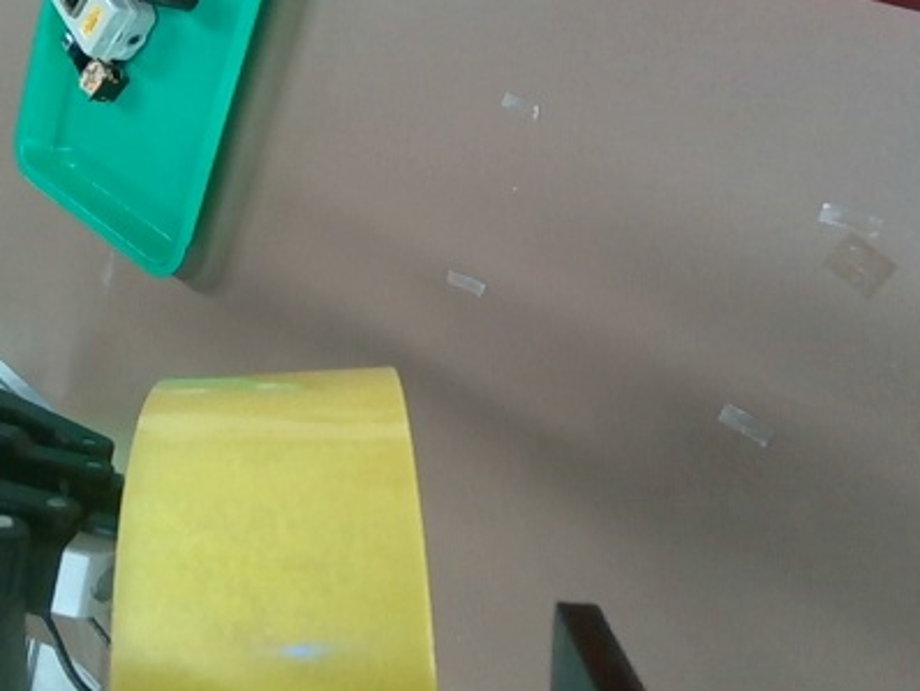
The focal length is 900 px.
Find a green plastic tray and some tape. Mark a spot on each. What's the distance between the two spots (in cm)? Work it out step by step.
Green plastic tray: at (128, 165), depth: about 83.5 cm
Tape: at (271, 669), depth: about 13.9 cm
Difference in the image plane: about 27.0 cm
Depth difference = 83.5 - 13.9 = 69.6 cm
Total distance = sqrt(difference in the image plane^2 + depth difference^2) = sqrt(27.0^2 + 69.6^2) = 74.7 cm
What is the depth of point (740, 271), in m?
0.52
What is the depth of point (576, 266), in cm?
58.4
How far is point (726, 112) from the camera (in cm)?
51.6
